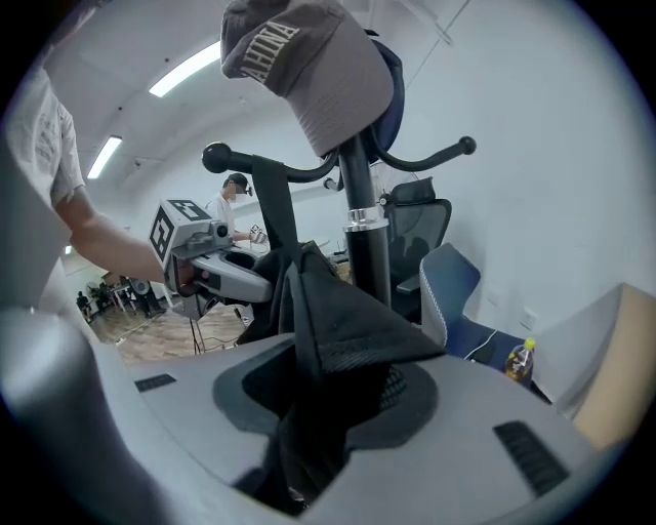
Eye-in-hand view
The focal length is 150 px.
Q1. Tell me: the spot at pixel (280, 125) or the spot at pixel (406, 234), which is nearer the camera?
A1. the spot at pixel (406, 234)

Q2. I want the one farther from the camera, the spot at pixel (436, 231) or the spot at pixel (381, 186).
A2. the spot at pixel (381, 186)

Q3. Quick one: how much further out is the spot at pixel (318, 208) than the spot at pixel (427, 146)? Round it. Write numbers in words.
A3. one hundred twenty-eight centimetres

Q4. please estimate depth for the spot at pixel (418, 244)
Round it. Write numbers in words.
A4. ninety-one centimetres

